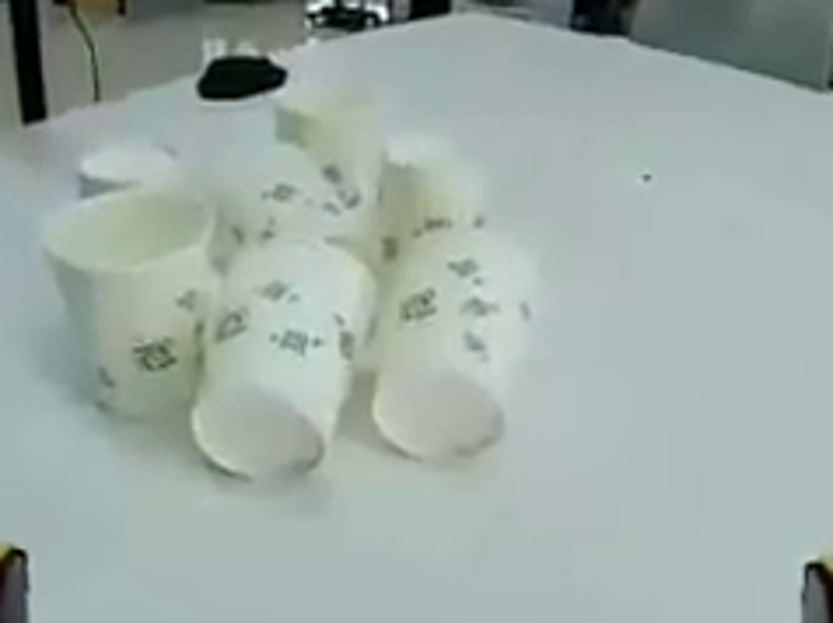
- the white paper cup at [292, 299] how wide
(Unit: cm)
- 5.8 cm
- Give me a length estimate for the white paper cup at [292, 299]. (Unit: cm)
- 10.0 cm
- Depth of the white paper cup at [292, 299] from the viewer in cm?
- 29.2 cm
